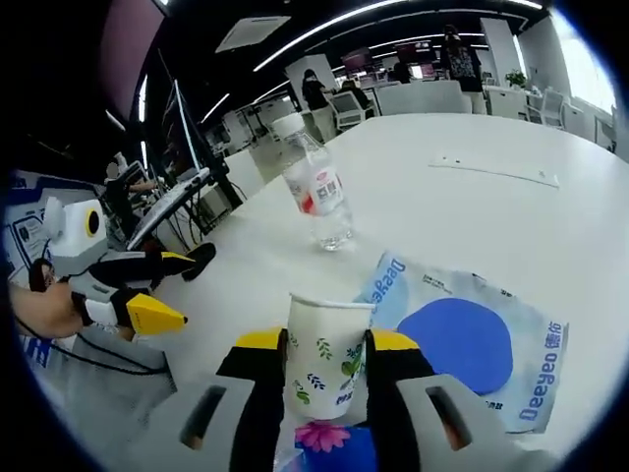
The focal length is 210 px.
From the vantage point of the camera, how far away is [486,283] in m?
0.146

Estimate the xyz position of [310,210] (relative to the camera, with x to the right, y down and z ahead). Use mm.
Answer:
(-16, -33, 239)

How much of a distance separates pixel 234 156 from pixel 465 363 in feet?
6.755

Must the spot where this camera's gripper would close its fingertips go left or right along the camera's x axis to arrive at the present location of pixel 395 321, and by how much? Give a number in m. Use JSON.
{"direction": "right", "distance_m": 0.052}

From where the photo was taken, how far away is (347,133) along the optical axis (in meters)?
0.794

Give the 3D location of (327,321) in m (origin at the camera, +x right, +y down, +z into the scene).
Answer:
(0.002, 0.042, 0.101)

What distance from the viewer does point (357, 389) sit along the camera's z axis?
0.138 metres

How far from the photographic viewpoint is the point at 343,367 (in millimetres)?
100

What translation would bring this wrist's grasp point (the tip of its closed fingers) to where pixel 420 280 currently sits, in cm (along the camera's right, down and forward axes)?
(8.3, -1.5, 5.7)

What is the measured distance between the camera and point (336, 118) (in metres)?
2.705

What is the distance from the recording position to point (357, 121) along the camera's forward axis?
8.226ft

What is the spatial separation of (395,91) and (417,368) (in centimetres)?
115.9

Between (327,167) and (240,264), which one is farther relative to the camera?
(240,264)

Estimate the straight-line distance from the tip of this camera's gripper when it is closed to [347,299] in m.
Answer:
0.088

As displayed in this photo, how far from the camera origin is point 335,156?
584 millimetres

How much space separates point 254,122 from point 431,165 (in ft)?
17.162

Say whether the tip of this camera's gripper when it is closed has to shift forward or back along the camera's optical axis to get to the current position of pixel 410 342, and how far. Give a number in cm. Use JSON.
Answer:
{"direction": "back", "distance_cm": 4.2}

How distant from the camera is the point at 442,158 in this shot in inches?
14.63

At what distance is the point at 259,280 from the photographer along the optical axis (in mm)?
287

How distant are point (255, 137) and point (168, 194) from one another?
4.863 meters

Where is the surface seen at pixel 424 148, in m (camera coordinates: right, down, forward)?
(0.249, -0.226, 0.437)

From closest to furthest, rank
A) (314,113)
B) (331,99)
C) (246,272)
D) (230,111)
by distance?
(246,272) < (331,99) < (314,113) < (230,111)

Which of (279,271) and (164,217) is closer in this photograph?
(279,271)

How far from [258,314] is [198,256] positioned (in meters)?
0.242

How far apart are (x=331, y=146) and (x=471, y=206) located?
578 millimetres

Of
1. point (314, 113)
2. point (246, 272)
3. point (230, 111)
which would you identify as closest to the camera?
point (246, 272)

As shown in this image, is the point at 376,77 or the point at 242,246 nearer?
the point at 242,246
